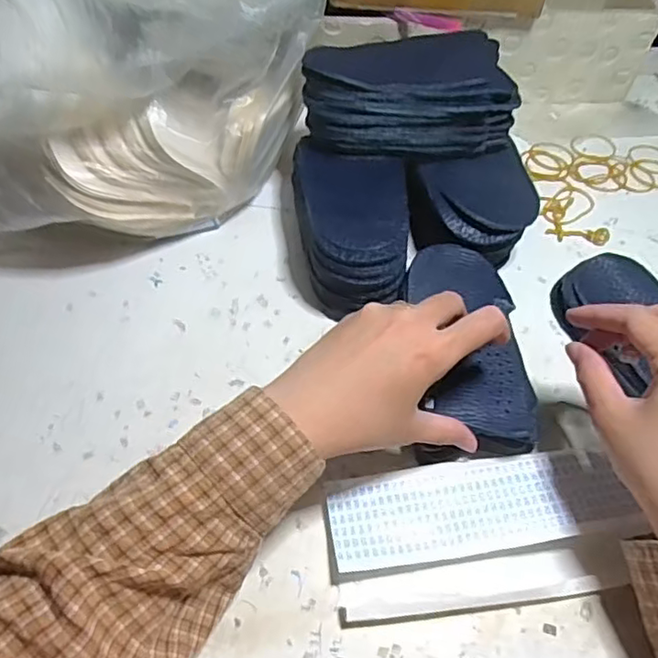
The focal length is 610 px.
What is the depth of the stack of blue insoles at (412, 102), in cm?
45.6
